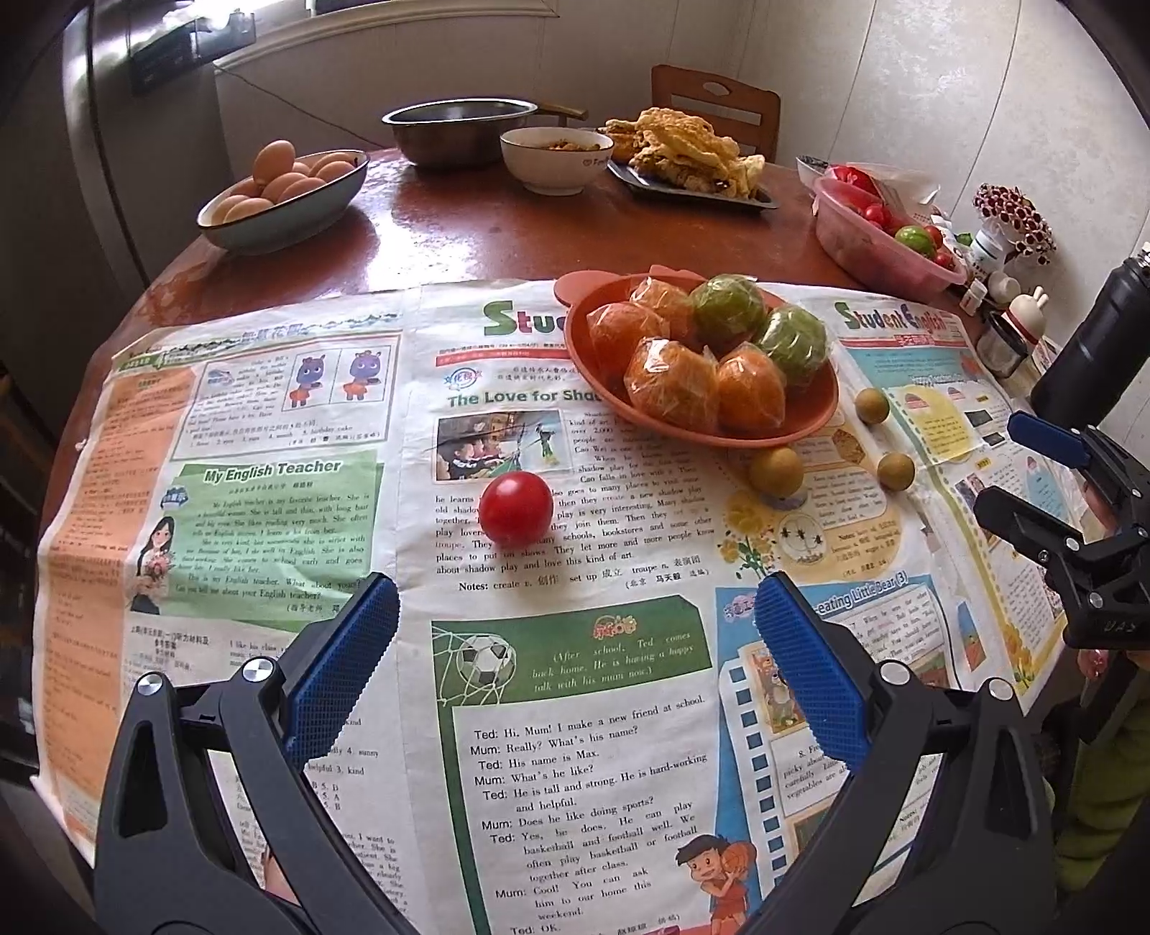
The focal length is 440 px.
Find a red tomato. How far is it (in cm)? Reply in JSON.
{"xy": [517, 501], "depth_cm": 16.1}
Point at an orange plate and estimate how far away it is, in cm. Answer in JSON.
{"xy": [584, 290], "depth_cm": 23.7}
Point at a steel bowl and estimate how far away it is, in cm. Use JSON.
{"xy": [440, 134], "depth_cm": 36.1}
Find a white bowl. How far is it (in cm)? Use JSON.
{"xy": [545, 170], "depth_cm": 34.8}
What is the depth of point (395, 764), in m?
0.118
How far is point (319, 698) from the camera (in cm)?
6.5
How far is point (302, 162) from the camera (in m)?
0.333
